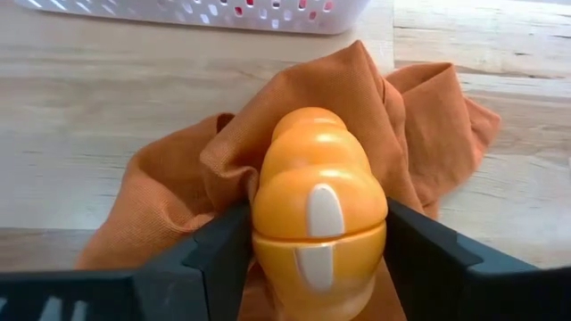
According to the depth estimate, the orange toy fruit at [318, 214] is 7.8 centimetres from the camera.
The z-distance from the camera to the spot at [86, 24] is 14.6 centimetres.
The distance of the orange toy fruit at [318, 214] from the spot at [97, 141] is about 12.0 centimetres.
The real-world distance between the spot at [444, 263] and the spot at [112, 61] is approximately 16.5 centimetres.
